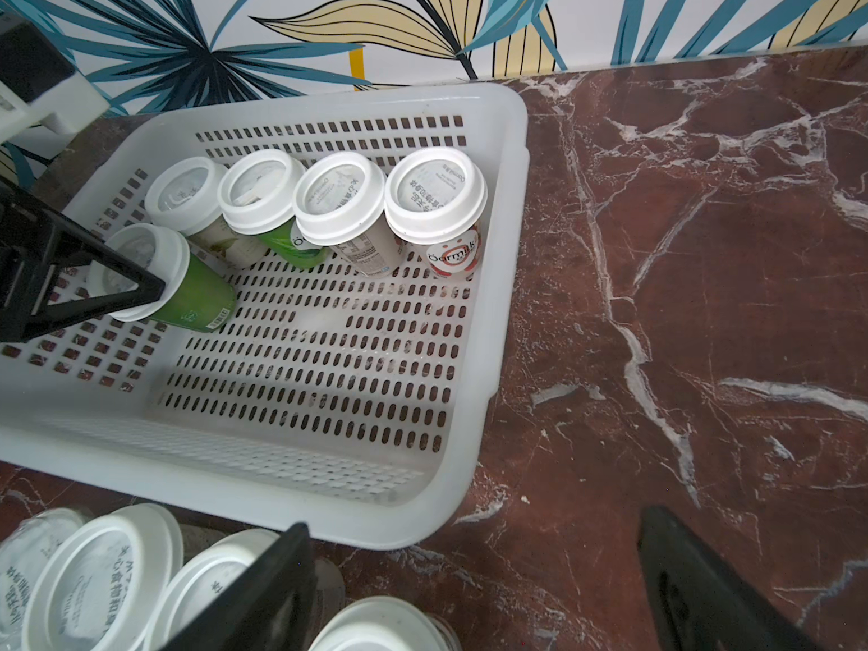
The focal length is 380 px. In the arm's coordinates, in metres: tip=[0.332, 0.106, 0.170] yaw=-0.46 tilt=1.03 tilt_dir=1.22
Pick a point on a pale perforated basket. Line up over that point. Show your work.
Pale perforated basket: at (181, 468)
Spot straight below the gripper: (527, 547)
Error right in the picture ≈ -0.152 m
Error up in the picture ≈ 0.026 m
Picture right, in the arm's axes = (cos(yaw), sin(yaw)) = (cos(-0.46), sin(-0.46)) = (0.896, -0.444)
Picture up, in the arm's axes = (-sin(yaw), cos(yaw)) = (0.444, 0.896)
Move = error right × picture right + error up × picture up = -0.152 × (0.896, -0.444) + 0.026 × (0.444, 0.896) = (-0.125, 0.091) m
New position = tip + move = (0.332, 0.106) + (-0.125, 0.091) = (0.207, 0.197) m
Distance to move = √((-0.125)² + 0.091²) = 0.155 m
Lined up before the move (within 0.02 m)? 0.155 ≥ 0.02, so no
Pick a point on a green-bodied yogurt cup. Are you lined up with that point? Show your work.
Green-bodied yogurt cup: at (198, 294)
Spot straight below the gripper: (527, 547)
Error right in the picture ≈ -0.245 m
Error up in the picture ≈ 0.160 m
Picture right, in the arm's axes = (cos(yaw), sin(yaw)) = (cos(-0.46), sin(-0.46)) = (0.896, -0.444)
Picture up, in the arm's axes = (-sin(yaw), cos(yaw)) = (0.444, 0.896)
Move = error right × picture right + error up × picture up = -0.245 × (0.896, -0.444) + 0.160 × (0.444, 0.896) = (-0.148, 0.252) m
New position = tip + move = (0.332, 0.106) + (-0.148, 0.252) = (0.184, 0.358) m
Distance to move = √((-0.148)² + 0.252²) = 0.292 m
Lined up (within 0.02 m)? 0.292 ≥ 0.02, so no
